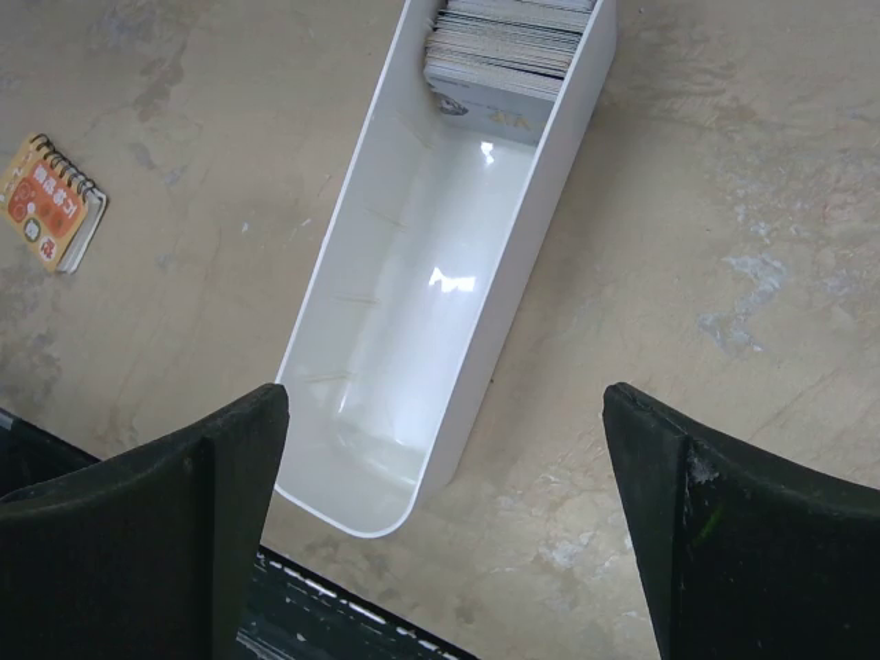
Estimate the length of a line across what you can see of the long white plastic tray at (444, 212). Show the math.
Actual span: about 11.7 cm
Edges: (335, 211), (525, 283)
Span in the image = sqrt((525 - 335)^2 + (283 - 211)^2) = 203 px
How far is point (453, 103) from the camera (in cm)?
32.7
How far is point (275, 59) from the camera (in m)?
0.41
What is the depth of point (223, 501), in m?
0.11
